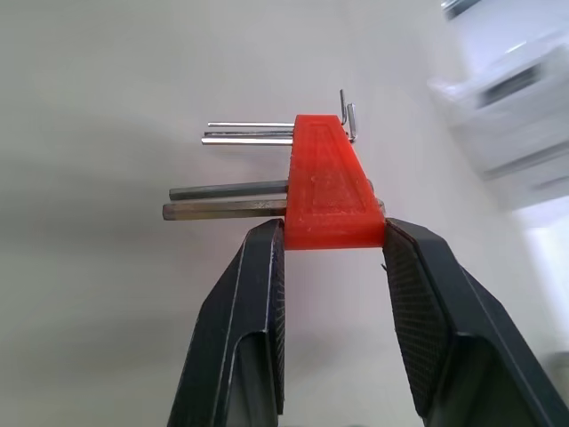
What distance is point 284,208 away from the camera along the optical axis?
0.10 metres

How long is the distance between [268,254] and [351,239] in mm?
29

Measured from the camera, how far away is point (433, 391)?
0.210 ft

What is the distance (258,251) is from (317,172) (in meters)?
0.04

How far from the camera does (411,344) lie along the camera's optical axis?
7.3cm

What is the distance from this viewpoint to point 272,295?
65 millimetres

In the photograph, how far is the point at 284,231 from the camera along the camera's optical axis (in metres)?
0.09

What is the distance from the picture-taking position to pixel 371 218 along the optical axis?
0.300 ft

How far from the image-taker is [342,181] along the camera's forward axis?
0.10 meters

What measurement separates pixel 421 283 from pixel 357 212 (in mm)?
30

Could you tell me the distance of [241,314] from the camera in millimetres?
62

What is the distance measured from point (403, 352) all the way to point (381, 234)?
2.9 cm

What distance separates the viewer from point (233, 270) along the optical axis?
0.07 metres

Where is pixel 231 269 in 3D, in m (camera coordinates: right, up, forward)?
(-0.010, -0.011, 0.072)

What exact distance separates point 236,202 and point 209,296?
3.7 cm

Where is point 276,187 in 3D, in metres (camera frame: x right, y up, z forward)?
(-0.001, 0.008, 0.114)

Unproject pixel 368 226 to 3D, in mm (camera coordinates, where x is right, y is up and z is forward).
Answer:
(23, -3, 91)
